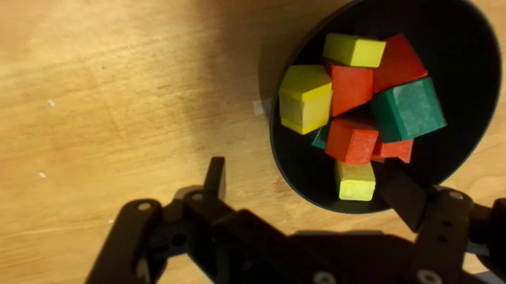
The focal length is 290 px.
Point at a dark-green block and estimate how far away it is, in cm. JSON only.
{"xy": [419, 107], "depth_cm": 21.7}
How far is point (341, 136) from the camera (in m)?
0.232
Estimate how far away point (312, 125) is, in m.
0.231
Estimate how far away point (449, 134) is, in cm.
24.5
